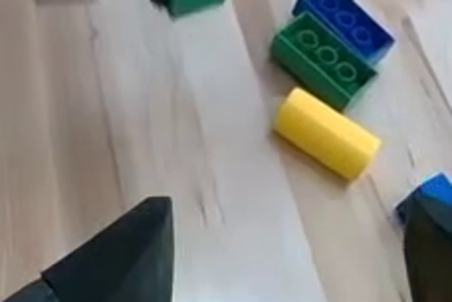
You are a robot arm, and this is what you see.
Drag the green brick at (310, 52) horizontally toward the nearest side edge of the frame. Which of its sides is at the back, left or right?
Left.

Suppose the arm on whichever side of the frame is closer handles the green brick at (310, 52). Is that the right-side arm?
Yes.

When the blue block at (328, 2) is dragged toward the photo's centre, which side of it trails, right or left?
Right.

Turn the image upside down: which of the blue block at (328, 2) or the green brick at (310, 52) would now appear higher?
The green brick.

